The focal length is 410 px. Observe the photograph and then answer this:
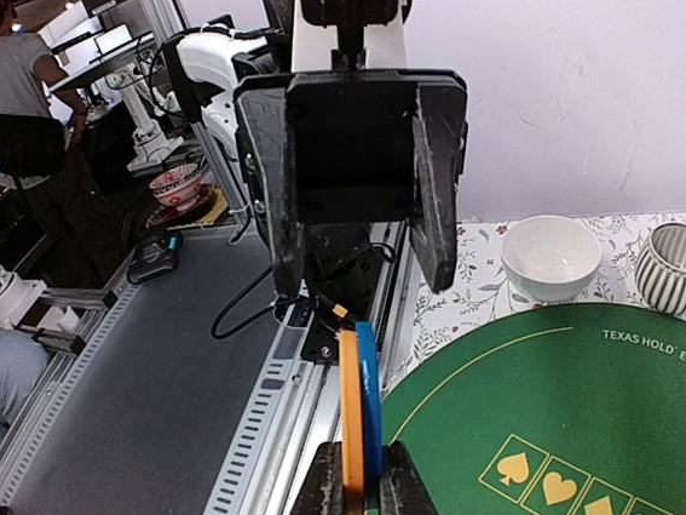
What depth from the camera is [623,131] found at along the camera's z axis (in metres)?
0.488

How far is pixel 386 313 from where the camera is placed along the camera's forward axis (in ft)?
1.663

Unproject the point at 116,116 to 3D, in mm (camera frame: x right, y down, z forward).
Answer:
(-2059, -1251, 3202)

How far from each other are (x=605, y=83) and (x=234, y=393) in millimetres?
638

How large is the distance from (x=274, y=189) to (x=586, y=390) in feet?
1.226

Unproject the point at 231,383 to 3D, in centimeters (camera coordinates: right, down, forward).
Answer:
(-13.8, 15.5, 48.1)

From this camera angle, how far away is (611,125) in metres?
0.489

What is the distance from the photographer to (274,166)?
0.422 feet

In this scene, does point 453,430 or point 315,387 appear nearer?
point 453,430

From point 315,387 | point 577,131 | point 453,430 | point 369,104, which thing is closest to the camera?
point 369,104

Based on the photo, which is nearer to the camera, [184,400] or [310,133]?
[310,133]

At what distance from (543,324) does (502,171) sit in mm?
269

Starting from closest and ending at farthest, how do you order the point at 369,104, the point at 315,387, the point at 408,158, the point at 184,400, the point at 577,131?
the point at 369,104, the point at 408,158, the point at 315,387, the point at 184,400, the point at 577,131

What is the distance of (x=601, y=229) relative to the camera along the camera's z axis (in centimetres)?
50.2

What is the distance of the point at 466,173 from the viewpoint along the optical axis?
24.11 inches

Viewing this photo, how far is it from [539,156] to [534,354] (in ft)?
1.033

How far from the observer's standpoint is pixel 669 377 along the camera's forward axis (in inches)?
12.38

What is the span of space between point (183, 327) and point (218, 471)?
25.5cm

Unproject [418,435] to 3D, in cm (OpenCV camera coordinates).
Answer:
(7.1, 17.2, 36.9)

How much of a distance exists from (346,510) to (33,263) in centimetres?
340.7

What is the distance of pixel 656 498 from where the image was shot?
23.9 cm

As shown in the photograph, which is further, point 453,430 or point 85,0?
point 85,0

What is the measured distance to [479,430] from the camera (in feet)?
1.159
